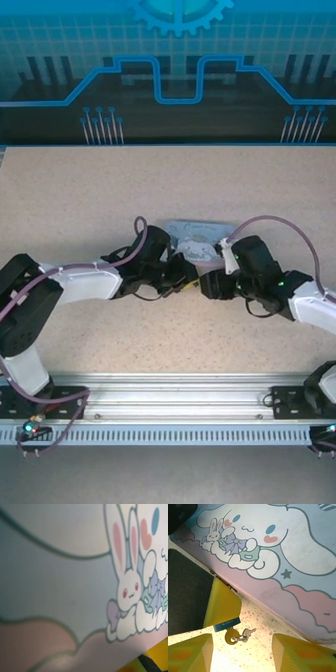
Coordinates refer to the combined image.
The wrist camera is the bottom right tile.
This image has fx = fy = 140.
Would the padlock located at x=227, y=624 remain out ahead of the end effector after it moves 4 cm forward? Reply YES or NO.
NO

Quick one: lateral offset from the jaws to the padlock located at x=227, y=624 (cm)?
left 1.2 cm

